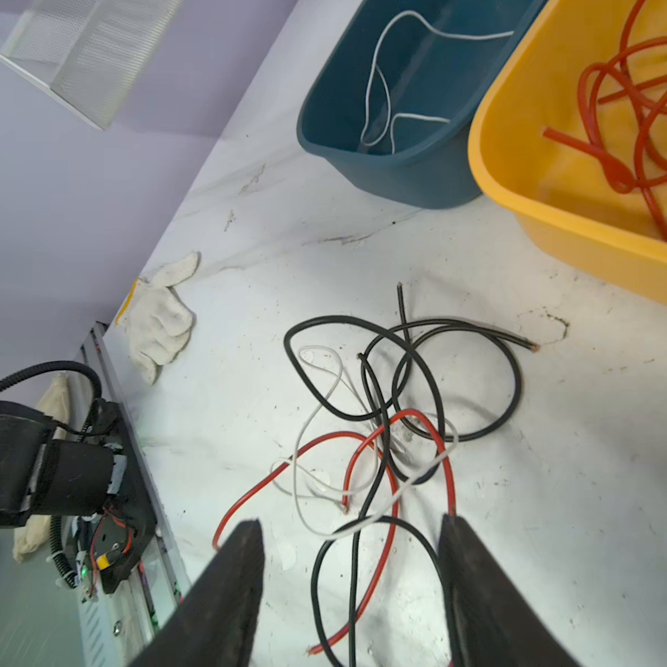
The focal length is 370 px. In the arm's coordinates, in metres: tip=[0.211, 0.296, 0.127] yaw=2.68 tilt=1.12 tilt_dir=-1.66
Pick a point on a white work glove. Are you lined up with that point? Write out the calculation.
White work glove: at (163, 323)
Spot straight below the gripper: (487, 543)
Error right in the image ≈ -0.323 m
Error up in the image ≈ 0.211 m
Image right, in the arm's axes = (cos(yaw), sin(yaw)) = (cos(2.68), sin(2.68)) = (-0.895, 0.445)
Image up, in the arm's axes = (-sin(yaw), cos(yaw)) = (-0.445, -0.895)
Move = error right × image right + error up × image up = -0.323 × (-0.895, 0.445) + 0.211 × (-0.445, -0.895) = (0.195, -0.333) m
Target = tip + move = (0.211, 0.296) + (0.195, -0.333) = (0.406, -0.037) m
Length of the move = √(0.195² + (-0.333)²) = 0.386 m
Lined up (within 0.02 m)? 0.386 ≥ 0.02, so no
